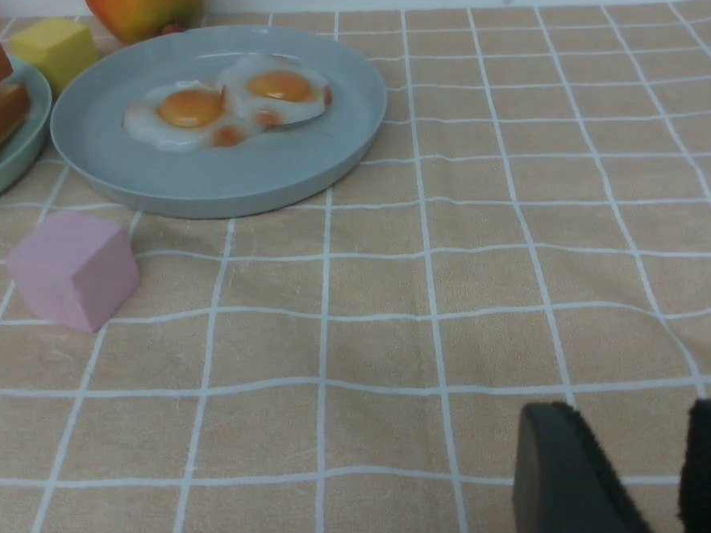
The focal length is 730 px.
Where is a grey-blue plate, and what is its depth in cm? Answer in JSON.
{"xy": [251, 177], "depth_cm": 39.1}
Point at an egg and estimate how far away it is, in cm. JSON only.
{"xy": [276, 93], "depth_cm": 43.0}
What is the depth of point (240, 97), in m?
0.427
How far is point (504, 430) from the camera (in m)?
0.272
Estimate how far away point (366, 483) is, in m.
0.257
